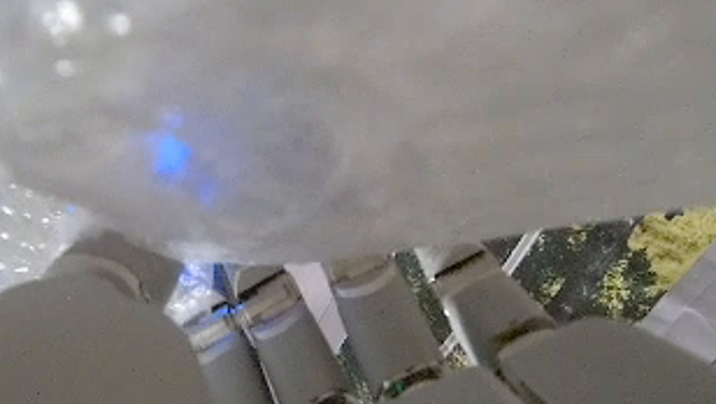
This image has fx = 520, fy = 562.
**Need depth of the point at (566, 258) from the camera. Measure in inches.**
About 21.1 in from the camera.

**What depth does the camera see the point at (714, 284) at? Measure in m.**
0.474 m from the camera.

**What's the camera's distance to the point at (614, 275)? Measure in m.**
Estimated at 0.513 m.

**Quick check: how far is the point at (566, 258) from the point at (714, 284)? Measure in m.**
Roughly 0.109 m in a straight line.

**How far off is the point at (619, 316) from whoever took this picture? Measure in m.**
Its depth is about 0.507 m.

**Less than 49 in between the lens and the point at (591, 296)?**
Yes

